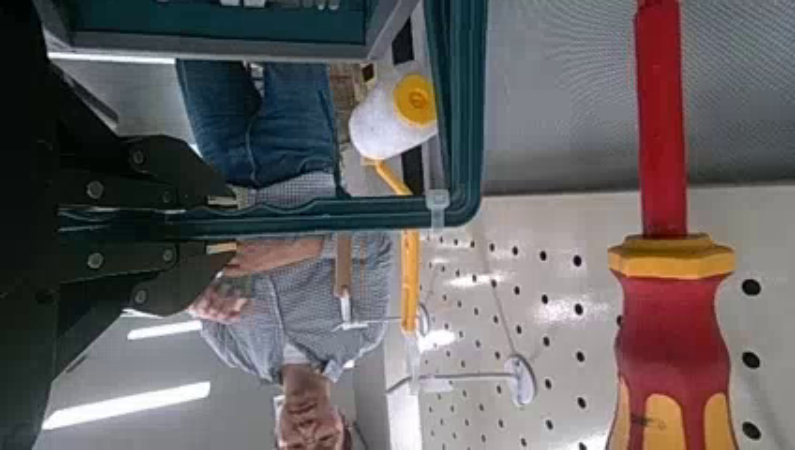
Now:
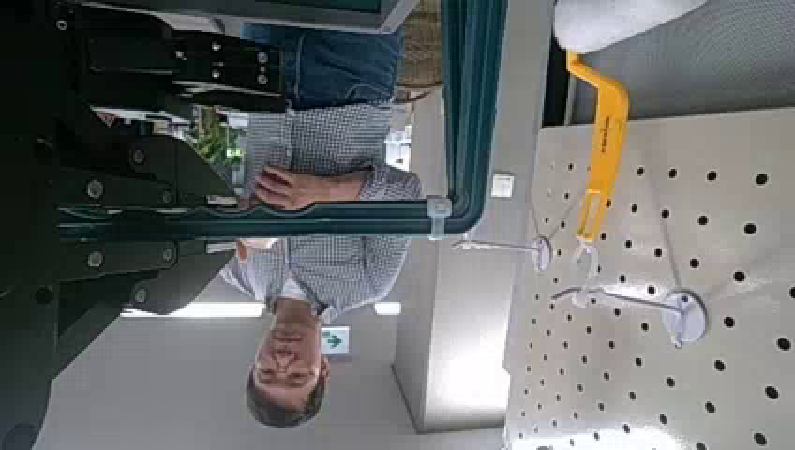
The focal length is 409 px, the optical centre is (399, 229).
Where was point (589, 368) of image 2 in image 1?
[472, 430]
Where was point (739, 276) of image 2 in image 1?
[546, 341]
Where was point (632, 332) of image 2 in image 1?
[492, 395]
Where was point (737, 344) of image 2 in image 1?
[556, 404]
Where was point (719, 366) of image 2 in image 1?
[549, 426]
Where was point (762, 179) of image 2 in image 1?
[543, 255]
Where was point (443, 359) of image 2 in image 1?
[403, 407]
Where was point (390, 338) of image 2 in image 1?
[350, 394]
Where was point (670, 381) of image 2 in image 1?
[523, 441]
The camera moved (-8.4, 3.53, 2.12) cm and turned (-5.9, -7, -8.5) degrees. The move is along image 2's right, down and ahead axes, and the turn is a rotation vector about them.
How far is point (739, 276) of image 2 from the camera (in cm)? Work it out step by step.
In image 1: (546, 341)
Lens distortion: small
Without the rotation = (546, 341) rotated by (5.9, 7, 8.5) degrees = (584, 326)
Disparity in x = 584 − 739 = -155 px
Pixels from centre = 584 − 399 = 185 px
Depth = (focal length × move right − pixels from centre × move ahead) / disparity = (409 × (-8.4) − 185 × 2.12) / (-155) = (-3435.6 − 392.2) / (-155) = -3827.8 / (-155) = 24.7 cm
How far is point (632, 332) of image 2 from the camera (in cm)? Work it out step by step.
In image 1: (492, 395)
Lens distortion: small
Without the rotation = (492, 395) rotated by (5.9, 7, 8.5) degrees = (519, 368)
Disparity in x = 519 − 632 = -113 px
Pixels from centre = 519 − 399 = 120 px
Depth = (focal length × move right − pixels from centre × move ahead) / disparity = (409 × (-8.4) − 120 × 2.12) / (-113) = (-3435.6 − 254.4) / (-113) = -3690 / (-113) = 32.7 cm
